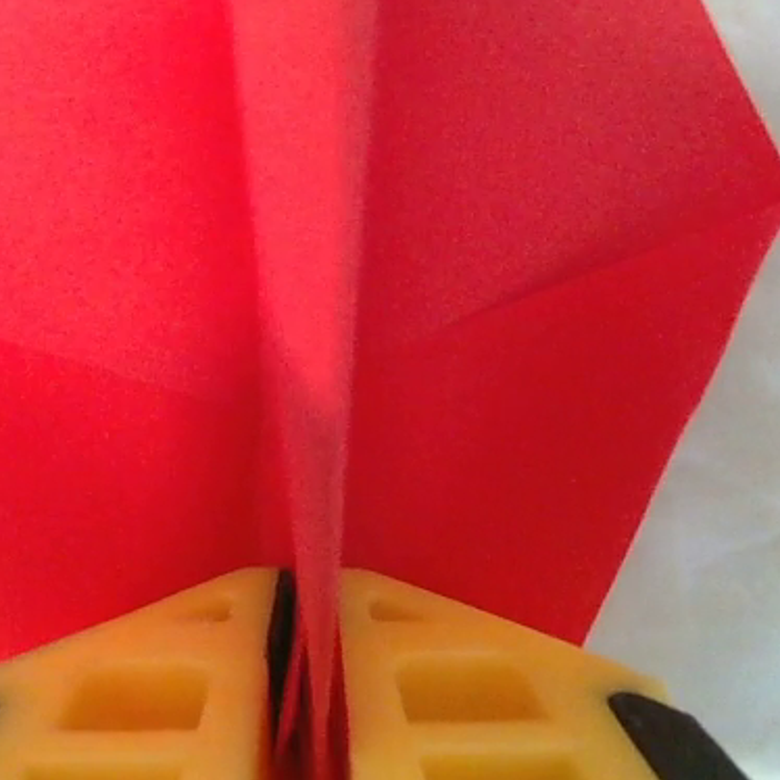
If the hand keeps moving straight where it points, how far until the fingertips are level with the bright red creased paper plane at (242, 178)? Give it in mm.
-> 17 mm
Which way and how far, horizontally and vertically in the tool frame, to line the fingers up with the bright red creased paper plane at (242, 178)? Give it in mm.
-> left: 7 mm, then up: 45 mm
